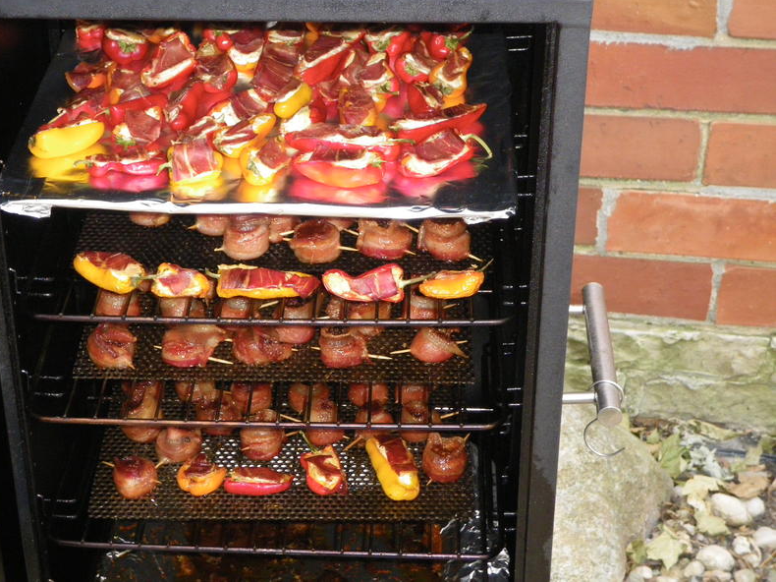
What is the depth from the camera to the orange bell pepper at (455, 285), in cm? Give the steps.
Edges: (417, 287), (483, 283)
Real size across the line of sight ≈ 4.7 cm
Size in pixels = √((483 - 417)² + (287 - 283)²) = 66 px
Focal length ≈ 1680 px
Depth = focal length × real size / size in pixels = 1680 × 4.7 / 66 = 119.6 cm
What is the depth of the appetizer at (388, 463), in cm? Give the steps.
Edges: (381, 434), (409, 501)
Real size across the line of sight ≈ 6.1 cm
Size in pixels = √((409 - 381)² + (501 - 434)²) = 73 px
Depth = focal length × real size / size in pixels = 1680 × 6.1 / 73 = 140.4 cm
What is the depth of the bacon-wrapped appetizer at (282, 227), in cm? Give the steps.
Edges: (269, 220), (299, 220)
Real size across the line of sight ≈ 2.4 cm
Size in pixels = 299 - 269 = 30 px
Depth = focal length × real size / size in pixels = 1680 × 2.4 / 30 = 134.4 cm
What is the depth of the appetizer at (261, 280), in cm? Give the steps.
Edges: (216, 280), (320, 285)
Real size across the line of sight ≈ 7.6 cm
Size in pixels = √((320 - 216)² + (285 - 280)²) = 104 px
Depth = focal length × real size / size in pixels = 1680 × 7.6 / 104 = 122.8 cm
